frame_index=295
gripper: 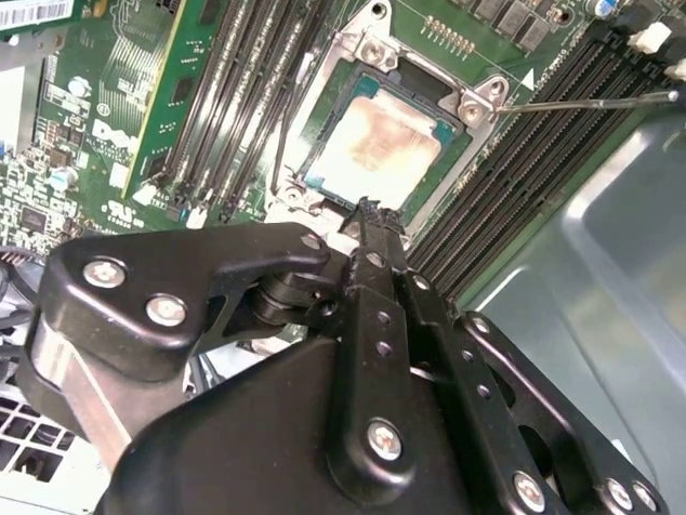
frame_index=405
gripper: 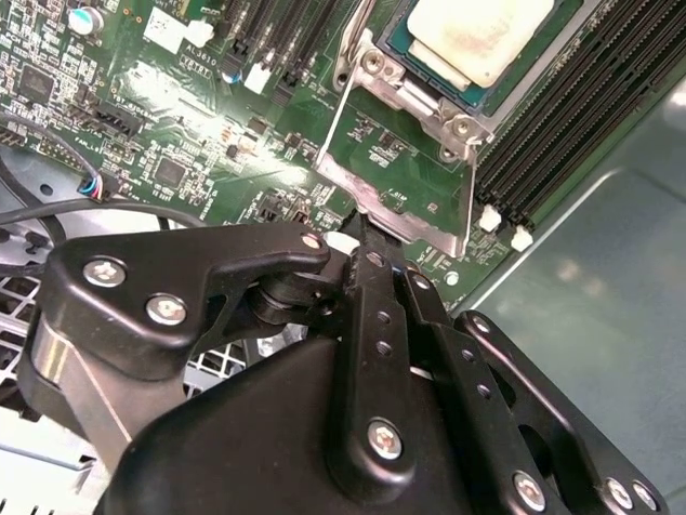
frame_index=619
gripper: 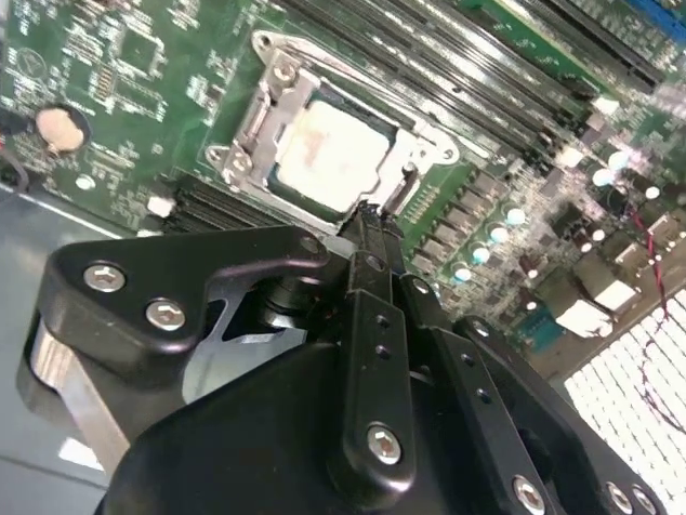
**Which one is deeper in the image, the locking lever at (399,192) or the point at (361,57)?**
The locking lever at (399,192).

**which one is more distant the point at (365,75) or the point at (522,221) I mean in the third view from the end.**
The point at (522,221).

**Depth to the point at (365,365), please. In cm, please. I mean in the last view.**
8 cm.

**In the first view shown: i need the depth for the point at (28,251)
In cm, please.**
22 cm.

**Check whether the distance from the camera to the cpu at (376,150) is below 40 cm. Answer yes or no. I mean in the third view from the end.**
Yes.

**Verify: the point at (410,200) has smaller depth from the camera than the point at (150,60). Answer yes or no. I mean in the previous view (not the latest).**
No.

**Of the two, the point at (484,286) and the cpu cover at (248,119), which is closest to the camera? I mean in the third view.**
The cpu cover at (248,119).

